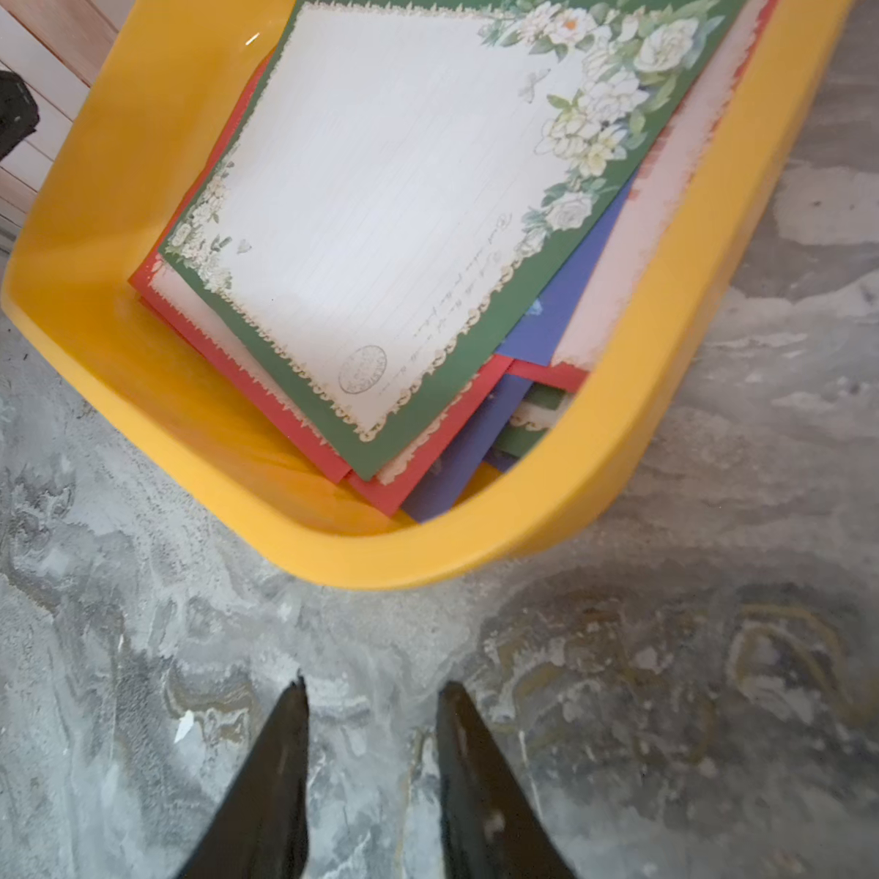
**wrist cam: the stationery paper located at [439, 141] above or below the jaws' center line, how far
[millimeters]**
up 97 millimeters

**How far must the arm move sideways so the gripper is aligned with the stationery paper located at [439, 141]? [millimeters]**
right 22 millimeters

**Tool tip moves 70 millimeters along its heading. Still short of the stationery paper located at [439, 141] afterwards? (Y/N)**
Y

